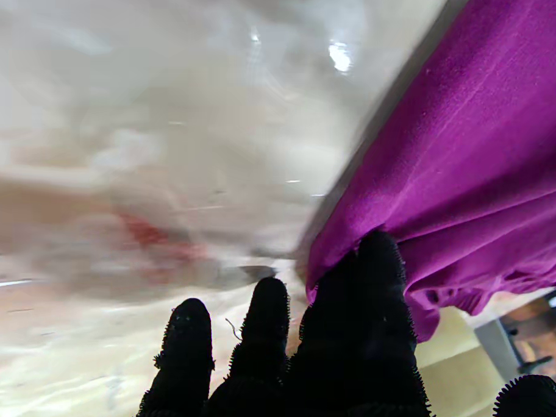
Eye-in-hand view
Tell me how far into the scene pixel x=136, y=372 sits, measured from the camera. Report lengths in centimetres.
roughly 21.4 centimetres
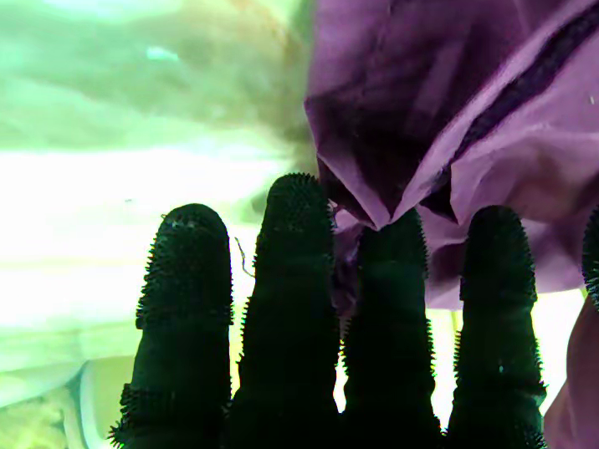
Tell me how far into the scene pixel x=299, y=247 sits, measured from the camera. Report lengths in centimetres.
roughly 9.3 centimetres
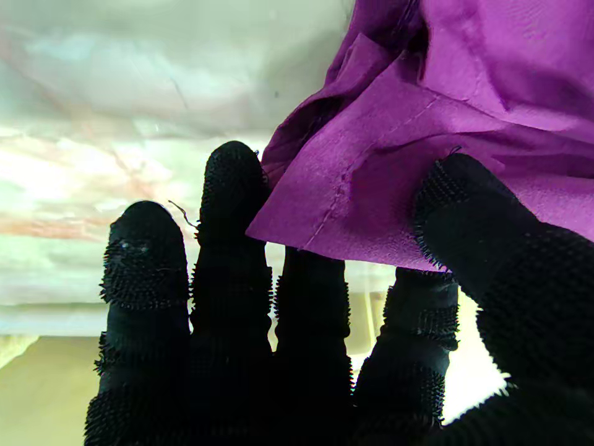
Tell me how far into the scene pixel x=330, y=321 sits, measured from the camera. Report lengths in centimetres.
roughly 10.4 centimetres
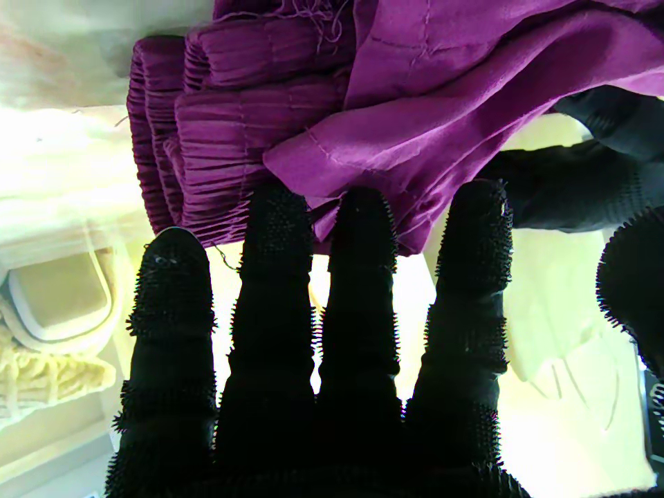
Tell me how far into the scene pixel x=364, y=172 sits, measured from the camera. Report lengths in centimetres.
roughly 10.5 centimetres
